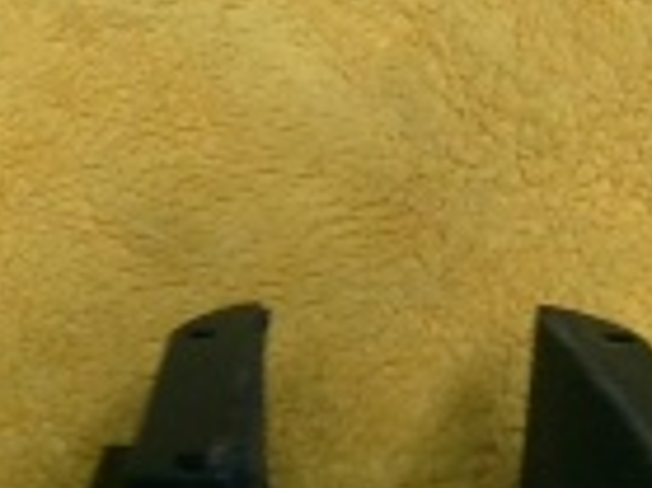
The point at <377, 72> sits 124 mm from the camera.
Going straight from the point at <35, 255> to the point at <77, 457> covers 23 mm.
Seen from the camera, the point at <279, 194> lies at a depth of 113 mm.
